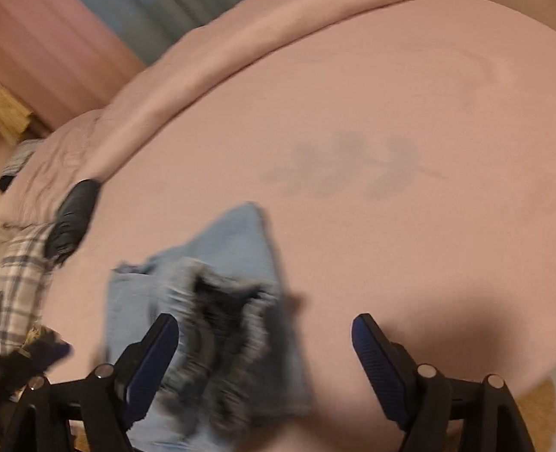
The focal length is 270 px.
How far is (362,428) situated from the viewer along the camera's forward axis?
119 mm

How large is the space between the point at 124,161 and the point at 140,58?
80.6cm

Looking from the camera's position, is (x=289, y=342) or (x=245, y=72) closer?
(x=289, y=342)

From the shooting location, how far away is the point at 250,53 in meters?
0.480

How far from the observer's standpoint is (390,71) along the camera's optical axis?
26.6cm

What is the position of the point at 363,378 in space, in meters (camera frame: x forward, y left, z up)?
(0.136, -0.054, -0.092)

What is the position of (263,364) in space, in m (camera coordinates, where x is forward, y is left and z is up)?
(0.166, 0.009, -0.096)

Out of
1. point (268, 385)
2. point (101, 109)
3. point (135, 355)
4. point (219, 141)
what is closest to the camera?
point (135, 355)

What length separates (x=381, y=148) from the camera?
0.215 meters

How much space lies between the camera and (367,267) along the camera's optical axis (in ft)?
0.566

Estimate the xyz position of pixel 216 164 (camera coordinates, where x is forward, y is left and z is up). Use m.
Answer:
(0.345, 0.083, 0.084)

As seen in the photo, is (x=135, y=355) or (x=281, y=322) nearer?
(x=135, y=355)

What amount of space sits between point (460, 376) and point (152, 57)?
1.471m

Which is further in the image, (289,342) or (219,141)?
(219,141)

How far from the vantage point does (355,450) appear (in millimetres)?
112

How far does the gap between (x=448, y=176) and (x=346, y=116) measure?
0.441 feet

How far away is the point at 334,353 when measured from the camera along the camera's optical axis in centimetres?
15.3

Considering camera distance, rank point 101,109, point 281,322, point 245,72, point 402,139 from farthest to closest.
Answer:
point 101,109 → point 245,72 → point 402,139 → point 281,322

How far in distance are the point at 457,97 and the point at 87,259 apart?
67.2 cm

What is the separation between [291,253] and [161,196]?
270 mm

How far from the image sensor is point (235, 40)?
475 millimetres

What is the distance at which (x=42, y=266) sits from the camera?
592mm

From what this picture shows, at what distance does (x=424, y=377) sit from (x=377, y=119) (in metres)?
0.237
